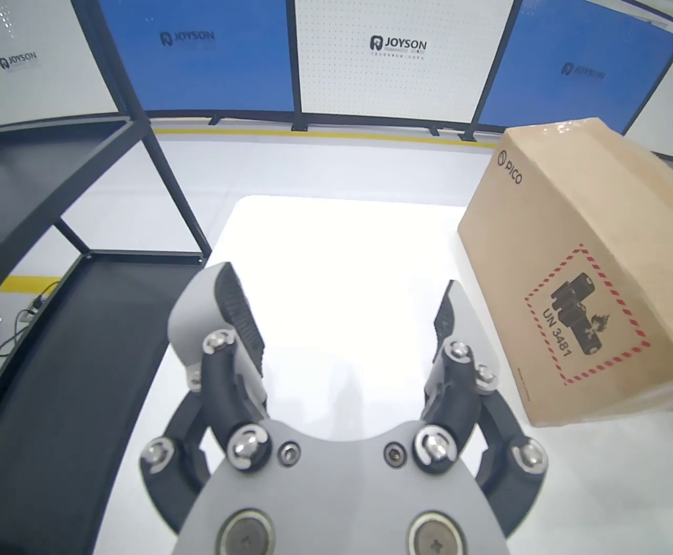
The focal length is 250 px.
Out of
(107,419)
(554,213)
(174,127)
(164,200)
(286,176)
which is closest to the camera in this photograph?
(554,213)

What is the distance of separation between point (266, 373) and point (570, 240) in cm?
32.1

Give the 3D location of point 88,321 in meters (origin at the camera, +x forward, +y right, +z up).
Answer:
(0.557, -0.602, -0.104)

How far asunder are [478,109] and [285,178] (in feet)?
5.84

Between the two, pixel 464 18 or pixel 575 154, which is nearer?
pixel 575 154

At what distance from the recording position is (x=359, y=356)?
0.948 ft

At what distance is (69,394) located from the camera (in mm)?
459

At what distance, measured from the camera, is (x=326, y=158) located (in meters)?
1.87

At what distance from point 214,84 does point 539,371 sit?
264.9cm

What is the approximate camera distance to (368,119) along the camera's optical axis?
2.16 metres

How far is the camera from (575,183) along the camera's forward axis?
231mm

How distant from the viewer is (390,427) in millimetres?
246

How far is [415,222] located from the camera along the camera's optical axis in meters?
0.44

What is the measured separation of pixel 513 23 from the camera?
1597mm

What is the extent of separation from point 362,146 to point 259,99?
0.94 metres

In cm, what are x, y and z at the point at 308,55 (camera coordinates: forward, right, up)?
(179.4, -25.8, 165.2)

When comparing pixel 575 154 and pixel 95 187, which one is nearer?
pixel 575 154

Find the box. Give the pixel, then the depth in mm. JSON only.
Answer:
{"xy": [572, 252], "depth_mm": 210}
